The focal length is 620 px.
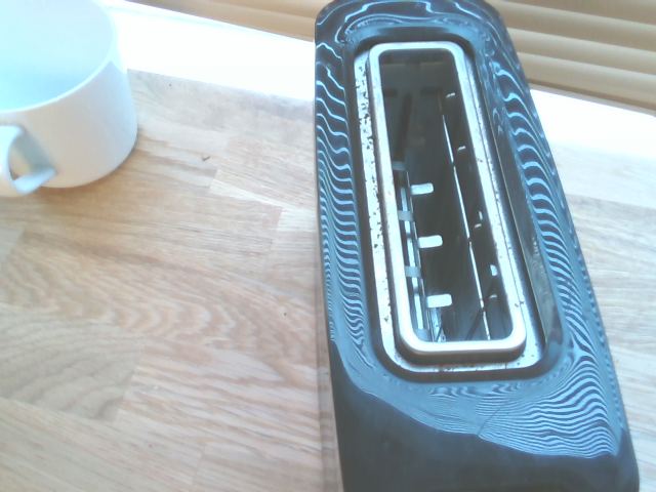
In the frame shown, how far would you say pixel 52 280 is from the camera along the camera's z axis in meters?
0.341

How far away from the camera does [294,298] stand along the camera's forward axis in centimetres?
33.6

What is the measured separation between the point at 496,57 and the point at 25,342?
10.46 inches

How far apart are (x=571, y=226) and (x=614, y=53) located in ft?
0.849

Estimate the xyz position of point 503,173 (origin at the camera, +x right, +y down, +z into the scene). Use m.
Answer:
(0.057, -0.022, 0.203)

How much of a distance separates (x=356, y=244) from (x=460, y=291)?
0.050 m

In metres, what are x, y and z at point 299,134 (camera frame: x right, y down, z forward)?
(-0.019, -0.067, 0.392)

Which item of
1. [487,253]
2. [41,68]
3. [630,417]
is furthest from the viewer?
[41,68]

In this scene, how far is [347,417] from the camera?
0.528ft

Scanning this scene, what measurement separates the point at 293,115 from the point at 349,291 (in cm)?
24.2

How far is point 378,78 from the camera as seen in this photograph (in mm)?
222

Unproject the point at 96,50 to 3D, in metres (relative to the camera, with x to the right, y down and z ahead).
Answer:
(-0.135, -0.110, 0.364)

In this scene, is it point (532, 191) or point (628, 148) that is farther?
point (628, 148)

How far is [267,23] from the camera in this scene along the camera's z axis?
438mm

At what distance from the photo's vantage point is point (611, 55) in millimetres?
399

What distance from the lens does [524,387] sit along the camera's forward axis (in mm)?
164

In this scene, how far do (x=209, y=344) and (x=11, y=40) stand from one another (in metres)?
0.214

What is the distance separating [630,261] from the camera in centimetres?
34.9

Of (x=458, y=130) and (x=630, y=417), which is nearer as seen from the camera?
(x=458, y=130)

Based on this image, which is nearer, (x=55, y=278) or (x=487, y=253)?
(x=487, y=253)

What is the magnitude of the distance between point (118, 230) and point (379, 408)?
0.794 feet

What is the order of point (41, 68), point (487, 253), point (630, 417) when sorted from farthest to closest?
point (41, 68), point (630, 417), point (487, 253)

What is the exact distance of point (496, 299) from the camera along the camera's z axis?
0.615ft
